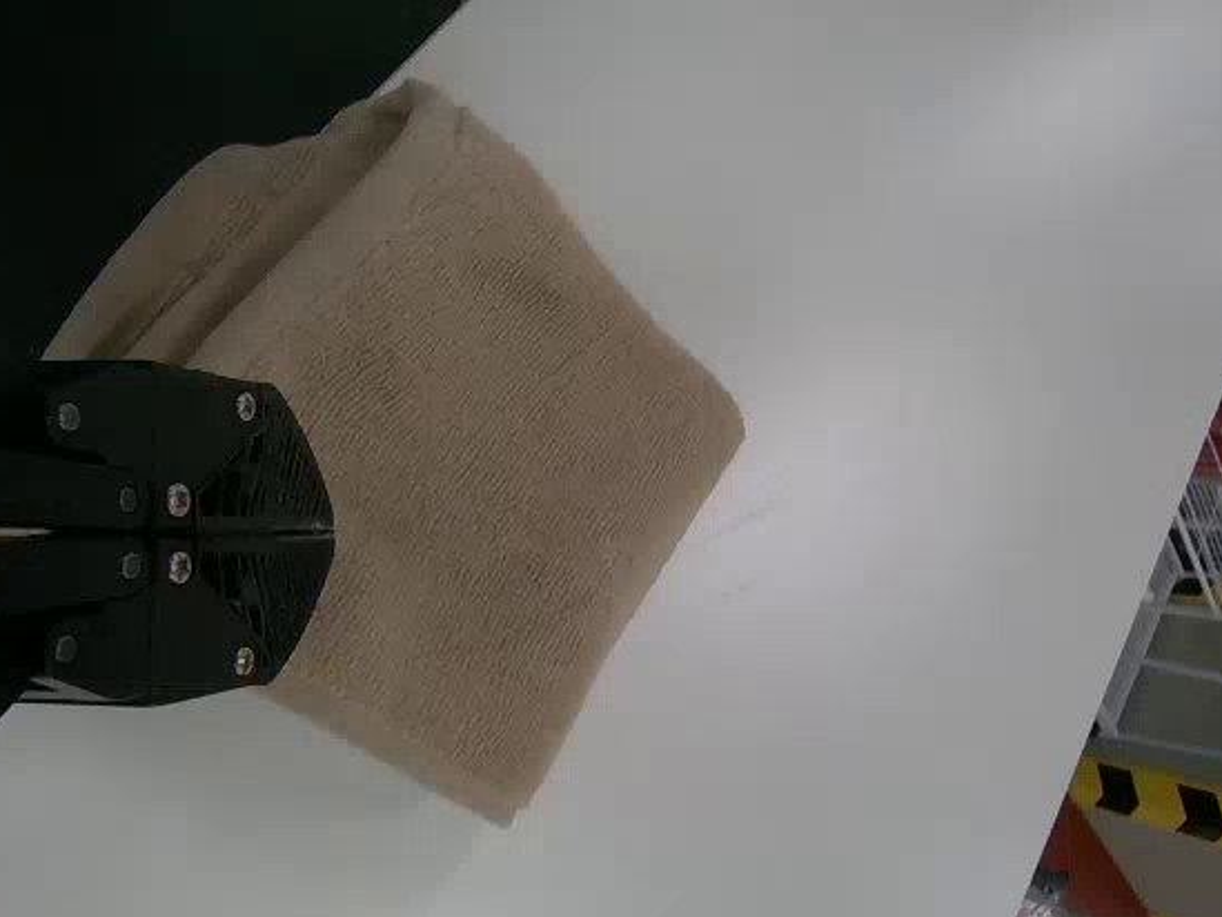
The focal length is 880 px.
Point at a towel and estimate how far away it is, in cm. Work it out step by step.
Position in the image: (490, 446)
Endpoints: (181, 180), (602, 660)
Apparent span = √((602 - 181)² + (660 - 180)²) = 638 px
True span ≈ 19.6 cm
Depth = focal length · true span / apparent span = 880 · 19.6 / 638 = 27.0 cm
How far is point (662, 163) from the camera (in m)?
0.374
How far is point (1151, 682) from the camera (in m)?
2.201
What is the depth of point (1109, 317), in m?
0.610
